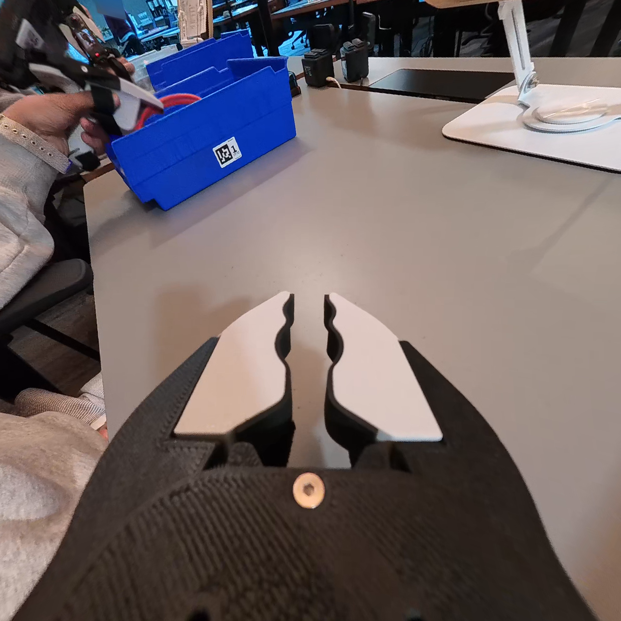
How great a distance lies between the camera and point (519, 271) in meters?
0.201

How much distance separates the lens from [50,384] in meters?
0.391

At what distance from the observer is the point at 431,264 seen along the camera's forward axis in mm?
225

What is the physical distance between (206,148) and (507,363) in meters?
0.448

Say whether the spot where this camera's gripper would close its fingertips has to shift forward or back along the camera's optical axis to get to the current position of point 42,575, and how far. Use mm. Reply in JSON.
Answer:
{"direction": "back", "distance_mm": 103}

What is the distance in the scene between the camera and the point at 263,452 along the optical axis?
0.164 meters

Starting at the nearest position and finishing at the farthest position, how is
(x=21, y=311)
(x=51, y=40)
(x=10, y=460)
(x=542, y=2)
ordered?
(x=10, y=460), (x=21, y=311), (x=51, y=40), (x=542, y=2)

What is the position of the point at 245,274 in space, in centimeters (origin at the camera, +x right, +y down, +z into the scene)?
(-6.8, -3.8, 27.4)

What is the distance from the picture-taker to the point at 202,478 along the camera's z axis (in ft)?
0.170

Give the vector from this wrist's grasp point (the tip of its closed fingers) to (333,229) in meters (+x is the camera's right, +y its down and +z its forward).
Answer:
(0.026, -0.081, 0.138)

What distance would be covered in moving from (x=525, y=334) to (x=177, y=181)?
453 mm

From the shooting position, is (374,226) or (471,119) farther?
(471,119)

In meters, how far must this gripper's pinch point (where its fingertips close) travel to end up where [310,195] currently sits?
0.239

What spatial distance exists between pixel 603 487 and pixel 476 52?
107.45 inches

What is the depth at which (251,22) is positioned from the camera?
3.101 meters

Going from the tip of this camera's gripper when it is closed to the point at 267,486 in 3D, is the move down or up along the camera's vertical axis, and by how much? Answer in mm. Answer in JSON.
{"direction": "down", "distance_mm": 41}

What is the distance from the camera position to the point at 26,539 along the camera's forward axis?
152mm

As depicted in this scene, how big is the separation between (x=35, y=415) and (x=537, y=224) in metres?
0.531

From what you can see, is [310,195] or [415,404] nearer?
[415,404]

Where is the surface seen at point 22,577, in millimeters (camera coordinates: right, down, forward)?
(-154, 143, 140)

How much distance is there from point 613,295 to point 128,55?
11.949ft

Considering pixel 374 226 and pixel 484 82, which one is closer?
pixel 374 226

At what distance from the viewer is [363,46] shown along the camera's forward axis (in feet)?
1.767

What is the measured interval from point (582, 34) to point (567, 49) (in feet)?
3.208

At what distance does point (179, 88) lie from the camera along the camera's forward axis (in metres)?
0.478

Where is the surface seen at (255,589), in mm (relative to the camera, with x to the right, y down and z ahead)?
(-8, 42, 39)

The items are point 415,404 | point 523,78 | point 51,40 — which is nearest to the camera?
point 415,404
